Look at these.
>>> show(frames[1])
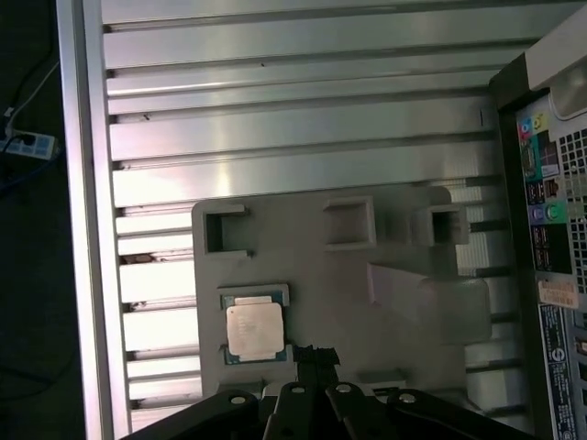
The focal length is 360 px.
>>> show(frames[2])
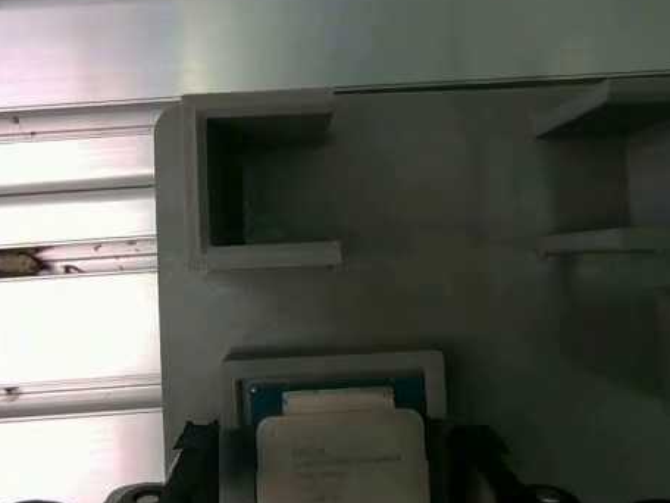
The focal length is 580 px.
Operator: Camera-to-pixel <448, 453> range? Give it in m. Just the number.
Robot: 0.146
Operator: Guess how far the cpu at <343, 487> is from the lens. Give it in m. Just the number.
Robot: 0.149
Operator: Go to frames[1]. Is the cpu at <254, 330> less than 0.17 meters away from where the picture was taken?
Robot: No
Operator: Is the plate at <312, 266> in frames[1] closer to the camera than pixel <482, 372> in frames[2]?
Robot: No
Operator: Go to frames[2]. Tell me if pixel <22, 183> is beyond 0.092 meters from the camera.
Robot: Yes
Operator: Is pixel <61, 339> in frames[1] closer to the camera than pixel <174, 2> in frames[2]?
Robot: No
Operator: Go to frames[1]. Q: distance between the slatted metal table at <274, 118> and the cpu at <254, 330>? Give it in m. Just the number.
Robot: 0.175
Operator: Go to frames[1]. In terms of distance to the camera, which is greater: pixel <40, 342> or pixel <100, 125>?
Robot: pixel <40, 342>
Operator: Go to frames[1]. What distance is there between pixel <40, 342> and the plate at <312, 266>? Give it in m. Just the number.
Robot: 1.169
